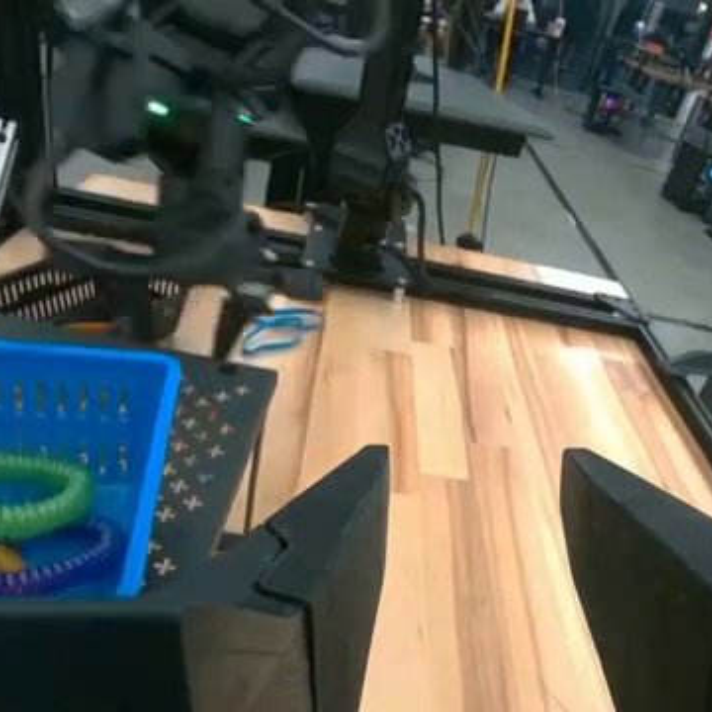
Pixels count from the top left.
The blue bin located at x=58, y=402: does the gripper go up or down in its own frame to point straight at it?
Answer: Down
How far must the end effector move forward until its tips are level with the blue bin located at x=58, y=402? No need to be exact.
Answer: 12 cm
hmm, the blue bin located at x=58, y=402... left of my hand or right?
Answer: Left
